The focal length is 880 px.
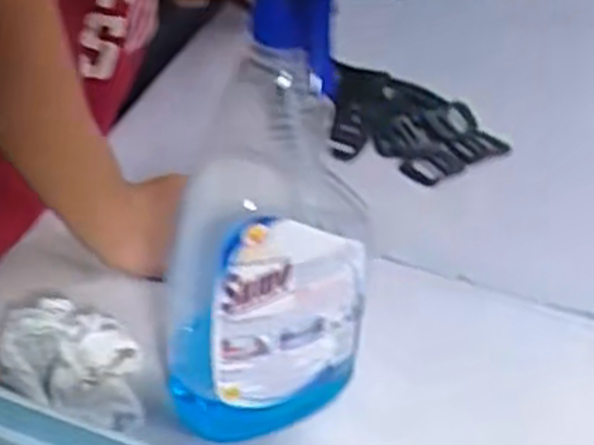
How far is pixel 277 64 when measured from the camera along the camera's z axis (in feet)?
1.14

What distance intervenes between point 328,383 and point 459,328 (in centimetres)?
9.9

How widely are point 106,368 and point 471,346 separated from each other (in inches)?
8.27

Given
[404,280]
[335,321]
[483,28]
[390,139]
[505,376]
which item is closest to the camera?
[335,321]

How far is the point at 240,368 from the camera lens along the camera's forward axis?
16.94 inches

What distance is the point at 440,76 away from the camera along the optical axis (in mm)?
790

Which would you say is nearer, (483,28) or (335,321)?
(335,321)

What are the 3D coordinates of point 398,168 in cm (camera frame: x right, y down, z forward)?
(7.5, -4.0, 65.7)

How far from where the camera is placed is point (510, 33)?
847mm

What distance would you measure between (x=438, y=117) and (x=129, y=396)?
353 mm

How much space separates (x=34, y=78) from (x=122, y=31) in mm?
182

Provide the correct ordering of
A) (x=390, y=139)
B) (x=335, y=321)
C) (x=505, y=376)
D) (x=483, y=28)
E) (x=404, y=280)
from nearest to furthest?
(x=335, y=321), (x=505, y=376), (x=404, y=280), (x=390, y=139), (x=483, y=28)

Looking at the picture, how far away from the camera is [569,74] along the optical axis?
799 mm

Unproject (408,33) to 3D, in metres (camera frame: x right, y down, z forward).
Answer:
(0.102, -0.173, 0.808)

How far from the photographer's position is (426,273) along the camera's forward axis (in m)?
0.56

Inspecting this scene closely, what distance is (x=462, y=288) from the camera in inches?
21.99

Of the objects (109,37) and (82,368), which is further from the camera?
(109,37)

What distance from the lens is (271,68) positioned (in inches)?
13.76

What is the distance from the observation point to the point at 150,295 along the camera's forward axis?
542 millimetres

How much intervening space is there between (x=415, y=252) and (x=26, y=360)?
0.842ft

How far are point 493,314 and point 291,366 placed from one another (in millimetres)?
159

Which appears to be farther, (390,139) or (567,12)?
(567,12)

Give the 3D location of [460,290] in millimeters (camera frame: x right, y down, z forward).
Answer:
(101, 42, 556)
